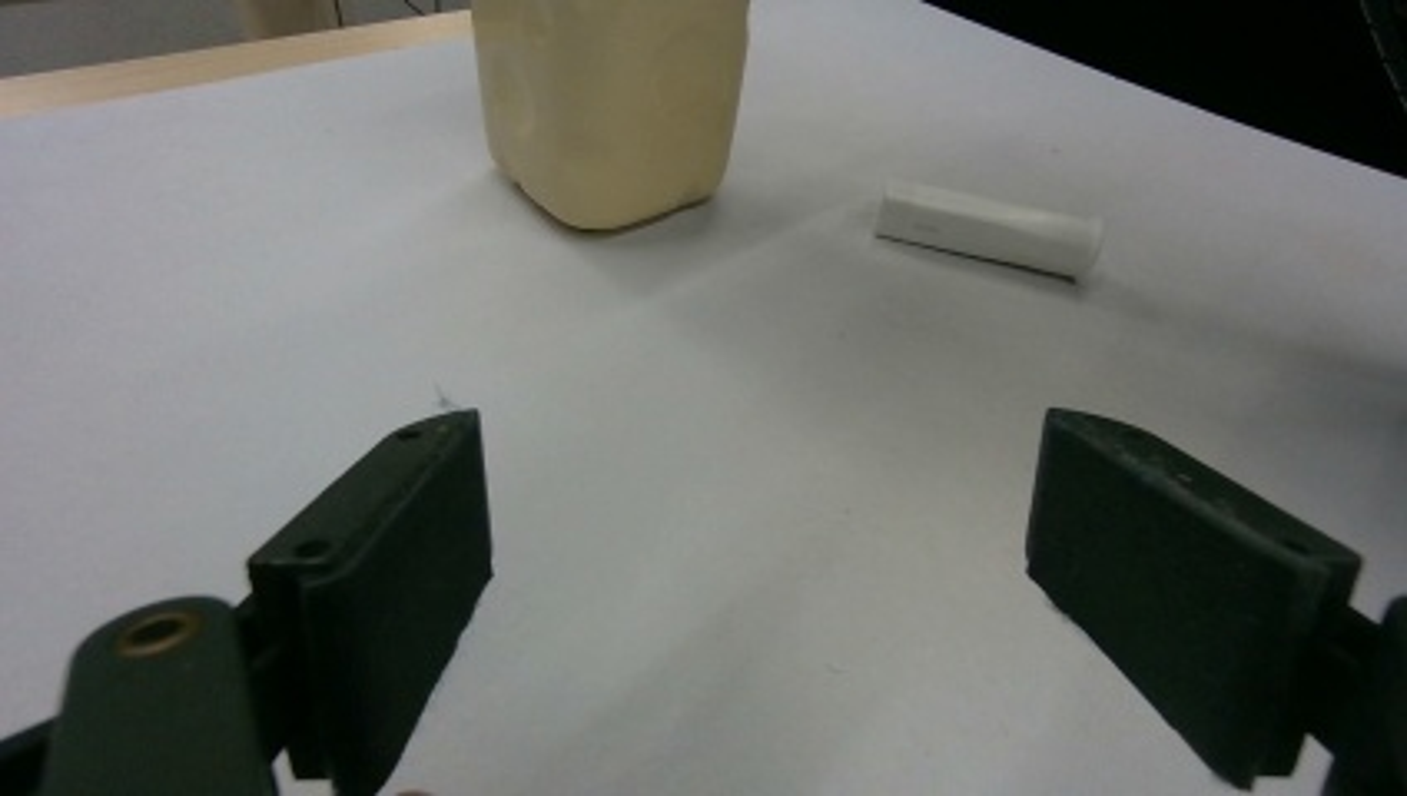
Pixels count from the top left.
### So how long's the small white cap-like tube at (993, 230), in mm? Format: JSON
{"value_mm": 88}

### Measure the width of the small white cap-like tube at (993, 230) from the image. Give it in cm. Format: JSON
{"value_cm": 2.6}

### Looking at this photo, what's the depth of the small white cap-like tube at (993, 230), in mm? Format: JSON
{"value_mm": 297}

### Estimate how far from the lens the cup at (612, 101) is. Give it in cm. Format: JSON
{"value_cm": 24.0}

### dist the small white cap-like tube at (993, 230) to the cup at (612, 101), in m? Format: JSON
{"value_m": 0.163}

